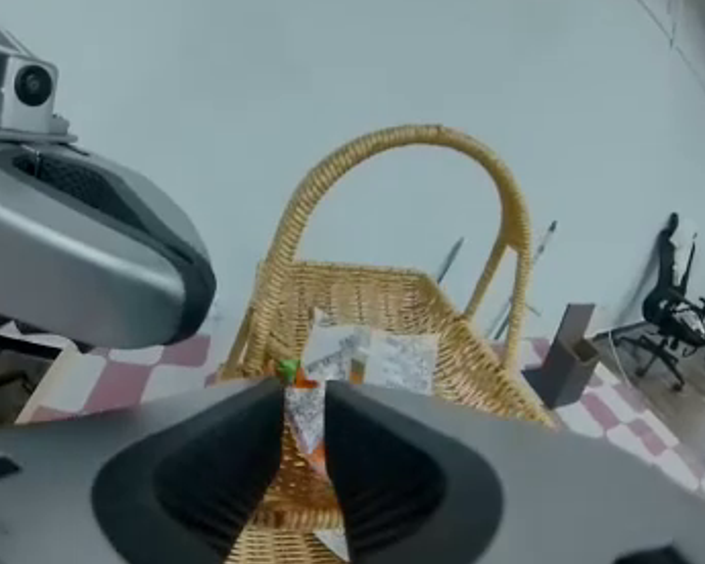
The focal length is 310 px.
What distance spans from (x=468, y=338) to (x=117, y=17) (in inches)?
41.10

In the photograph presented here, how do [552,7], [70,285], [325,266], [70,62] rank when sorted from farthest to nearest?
1. [552,7]
2. [70,62]
3. [325,266]
4. [70,285]

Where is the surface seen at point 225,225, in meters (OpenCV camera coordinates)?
(-0.398, -0.170, 0.902)

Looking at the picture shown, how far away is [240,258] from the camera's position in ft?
3.200

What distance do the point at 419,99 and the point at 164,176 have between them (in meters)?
0.828

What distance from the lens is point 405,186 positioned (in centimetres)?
100.4

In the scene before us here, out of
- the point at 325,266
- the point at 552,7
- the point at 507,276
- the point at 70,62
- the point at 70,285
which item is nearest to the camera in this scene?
the point at 70,285

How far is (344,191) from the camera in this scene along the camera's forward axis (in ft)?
3.121

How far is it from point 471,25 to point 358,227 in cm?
77.8

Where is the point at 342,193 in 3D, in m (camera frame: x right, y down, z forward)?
(-0.029, -0.282, 0.952)

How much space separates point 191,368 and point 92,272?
38.2 cm

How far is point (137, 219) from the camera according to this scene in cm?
8.1

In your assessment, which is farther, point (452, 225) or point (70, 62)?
point (452, 225)

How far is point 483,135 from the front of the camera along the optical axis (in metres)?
0.981

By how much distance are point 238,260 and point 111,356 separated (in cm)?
66.0

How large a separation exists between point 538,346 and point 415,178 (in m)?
0.638

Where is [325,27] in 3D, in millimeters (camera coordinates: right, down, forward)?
(-53, -696, 669)

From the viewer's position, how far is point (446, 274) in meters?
1.256

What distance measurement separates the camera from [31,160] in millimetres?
73

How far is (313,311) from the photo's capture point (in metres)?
0.254

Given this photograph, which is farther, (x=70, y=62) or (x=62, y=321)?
(x=70, y=62)

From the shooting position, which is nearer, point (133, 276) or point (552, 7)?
point (133, 276)

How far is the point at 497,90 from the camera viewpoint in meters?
0.907
